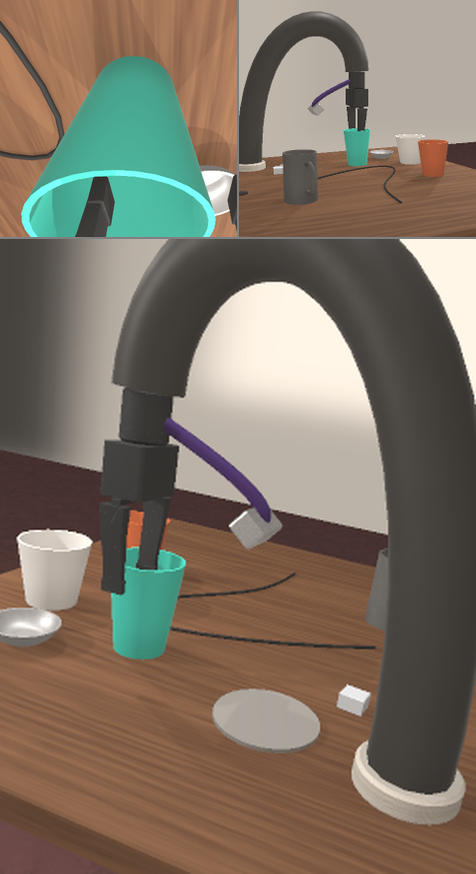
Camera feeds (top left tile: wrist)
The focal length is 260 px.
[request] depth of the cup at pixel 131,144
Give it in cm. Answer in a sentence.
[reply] The cup at pixel 131,144 sits about 10.1 centimeters away.
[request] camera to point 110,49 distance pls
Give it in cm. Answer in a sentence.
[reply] I'd say 17.6 centimeters.
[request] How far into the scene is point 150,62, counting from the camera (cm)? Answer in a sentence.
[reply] That's 17.3 centimeters.
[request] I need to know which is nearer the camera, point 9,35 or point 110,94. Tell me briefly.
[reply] Point 110,94, I think.
